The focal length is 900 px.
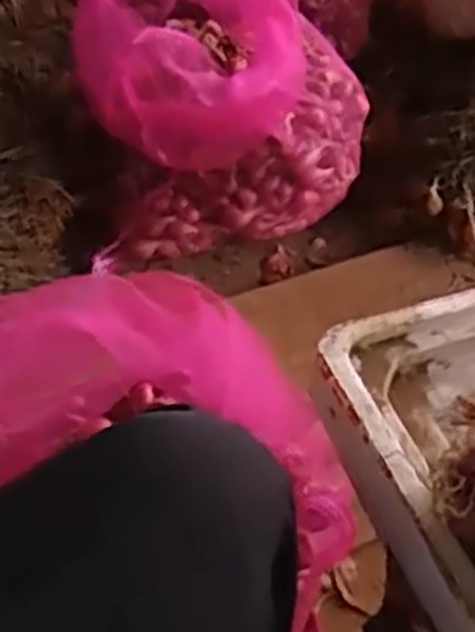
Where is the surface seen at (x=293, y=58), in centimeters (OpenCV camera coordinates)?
(6.5, -29.5, 101.4)

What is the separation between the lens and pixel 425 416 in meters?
0.517

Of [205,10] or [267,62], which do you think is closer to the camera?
[267,62]

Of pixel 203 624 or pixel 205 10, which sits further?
pixel 205 10

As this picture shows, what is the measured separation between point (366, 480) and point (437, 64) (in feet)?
3.356

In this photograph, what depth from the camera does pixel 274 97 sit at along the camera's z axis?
102.8 centimetres

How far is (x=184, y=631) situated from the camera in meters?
0.392

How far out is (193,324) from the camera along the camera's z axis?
73.1 cm

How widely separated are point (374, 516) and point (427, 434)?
0.063m

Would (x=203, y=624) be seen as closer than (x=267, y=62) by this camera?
Yes

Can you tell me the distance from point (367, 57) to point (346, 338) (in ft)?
3.440

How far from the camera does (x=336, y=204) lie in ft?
3.896

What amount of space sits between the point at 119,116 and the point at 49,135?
0.701 feet

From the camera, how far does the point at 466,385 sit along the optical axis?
1.798ft

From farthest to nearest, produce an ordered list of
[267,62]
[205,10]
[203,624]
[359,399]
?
[205,10] → [267,62] → [359,399] → [203,624]

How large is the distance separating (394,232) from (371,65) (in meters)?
0.402

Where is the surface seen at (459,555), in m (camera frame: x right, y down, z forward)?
(0.102, 0.109, 0.432)

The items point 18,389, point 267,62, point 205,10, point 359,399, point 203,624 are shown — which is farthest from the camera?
point 205,10

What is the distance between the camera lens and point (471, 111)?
119.9 centimetres

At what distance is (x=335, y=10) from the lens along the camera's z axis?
1.311m

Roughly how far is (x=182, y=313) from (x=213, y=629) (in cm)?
36.7

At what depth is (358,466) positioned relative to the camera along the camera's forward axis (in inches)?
18.91

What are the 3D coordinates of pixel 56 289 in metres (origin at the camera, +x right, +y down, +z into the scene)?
(-0.144, -0.021, 0.715)
